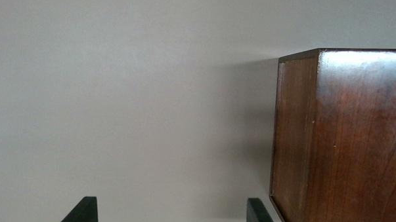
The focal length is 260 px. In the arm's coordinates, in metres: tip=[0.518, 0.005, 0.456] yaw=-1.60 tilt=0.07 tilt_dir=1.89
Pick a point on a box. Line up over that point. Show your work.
Box: at (333, 158)
Spot straight below the gripper: (196, 119)
Gap right in the image ≈ 0.224 m
Gap up in the image ≈ -0.038 m
Image right, in the arm's axes = (cos(yaw), sin(yaw)) = (cos(-1.60), sin(-1.60)) = (-0.029, -1.000)
Image up, in the arm's axes = (-sin(yaw), cos(yaw)) = (1.000, -0.029)
Move = gap right × image right + gap up × image up = 0.224 × (-0.029, -1.000) + (-0.038) × (1.000, -0.029) = (-0.044, -0.223) m
New position = tip + move = (0.518, 0.005) + (-0.044, -0.223) = (0.474, -0.218) m
Distance to move = √((-0.044)² + (-0.223)²) = 0.227 m
Lined up before moving (within 0.02 m)? 0.227 ≥ 0.02, so no
